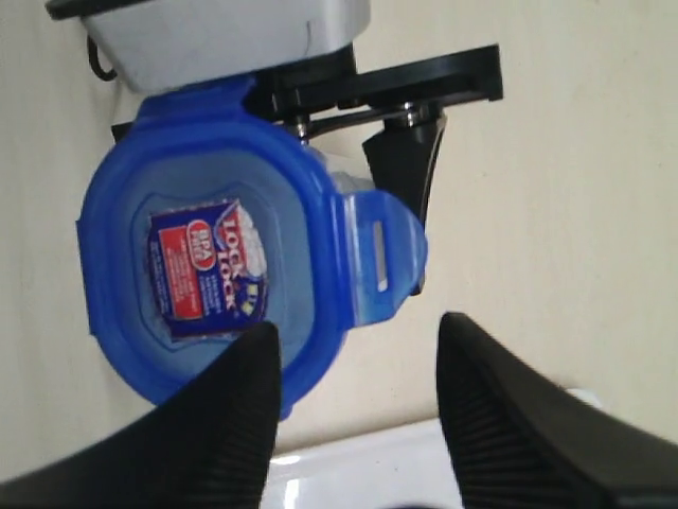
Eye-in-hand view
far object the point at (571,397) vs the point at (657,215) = the point at (657,215)
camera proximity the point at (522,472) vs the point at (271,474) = the point at (522,472)
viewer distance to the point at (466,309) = 0.36 m
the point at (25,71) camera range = 0.28 m
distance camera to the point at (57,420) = 0.28 m
